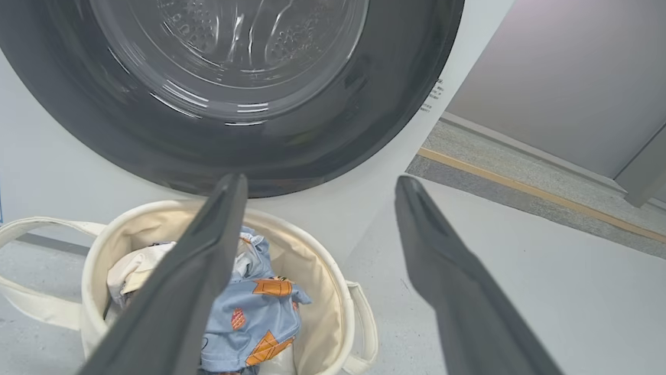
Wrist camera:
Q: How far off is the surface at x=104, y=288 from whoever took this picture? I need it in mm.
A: 423
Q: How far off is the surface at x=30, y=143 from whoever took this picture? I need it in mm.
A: 481
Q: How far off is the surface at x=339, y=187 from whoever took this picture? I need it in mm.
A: 559
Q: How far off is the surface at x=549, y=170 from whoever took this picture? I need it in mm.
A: 1643
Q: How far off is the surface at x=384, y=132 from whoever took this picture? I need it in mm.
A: 452
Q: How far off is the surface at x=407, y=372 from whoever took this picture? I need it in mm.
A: 716
